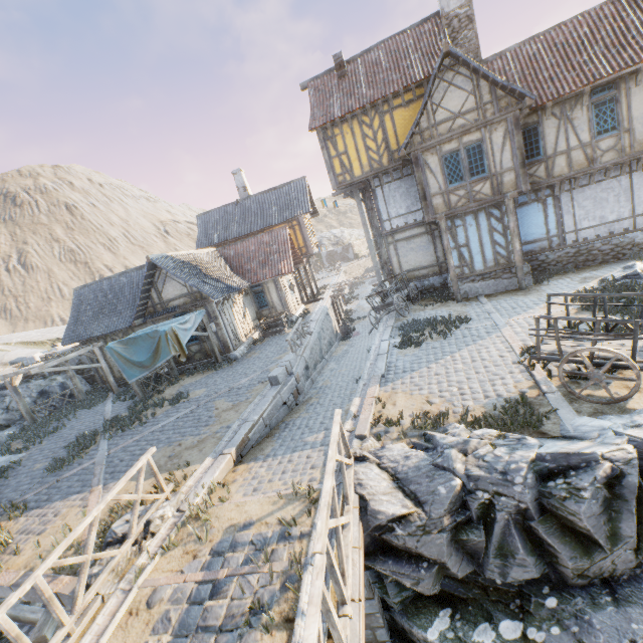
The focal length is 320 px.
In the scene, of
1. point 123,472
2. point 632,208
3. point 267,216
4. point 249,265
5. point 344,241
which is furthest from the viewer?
point 344,241

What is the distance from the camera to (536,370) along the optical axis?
7.81m

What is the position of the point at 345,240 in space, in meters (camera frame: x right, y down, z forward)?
(4.79, -16.41, 65.25)

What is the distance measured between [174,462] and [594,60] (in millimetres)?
20258

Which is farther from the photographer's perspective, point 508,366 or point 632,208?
point 632,208

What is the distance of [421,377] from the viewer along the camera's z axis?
9328mm

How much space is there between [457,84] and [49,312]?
235 feet

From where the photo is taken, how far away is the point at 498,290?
48.4ft

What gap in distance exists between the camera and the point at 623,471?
15.7 ft

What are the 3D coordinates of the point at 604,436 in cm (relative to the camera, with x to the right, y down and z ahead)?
(464, 189, 527)

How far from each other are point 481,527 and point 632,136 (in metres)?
15.6

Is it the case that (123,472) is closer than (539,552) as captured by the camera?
No

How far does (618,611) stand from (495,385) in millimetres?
4119

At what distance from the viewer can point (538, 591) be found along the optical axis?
536 cm

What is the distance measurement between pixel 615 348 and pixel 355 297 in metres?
33.7

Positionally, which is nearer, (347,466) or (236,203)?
(347,466)

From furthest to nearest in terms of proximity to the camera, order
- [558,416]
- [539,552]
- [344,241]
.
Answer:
[344,241]
[558,416]
[539,552]

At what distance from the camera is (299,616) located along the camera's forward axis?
404cm

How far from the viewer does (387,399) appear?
8.73 metres

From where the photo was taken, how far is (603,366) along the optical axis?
5.98m

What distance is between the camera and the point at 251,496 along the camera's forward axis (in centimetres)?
657

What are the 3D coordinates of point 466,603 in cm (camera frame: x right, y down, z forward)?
(267, 519, 592)

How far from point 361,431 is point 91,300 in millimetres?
19526
